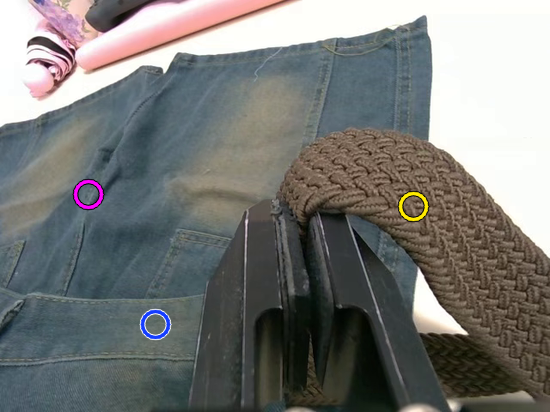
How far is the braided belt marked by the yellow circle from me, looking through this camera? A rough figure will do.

73 millimeters, roughly.

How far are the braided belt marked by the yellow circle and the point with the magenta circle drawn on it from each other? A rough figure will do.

I'd say 318 millimeters.

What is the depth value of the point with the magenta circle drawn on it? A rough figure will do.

317 millimeters from the camera.

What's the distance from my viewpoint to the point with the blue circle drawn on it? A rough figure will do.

197 millimeters.

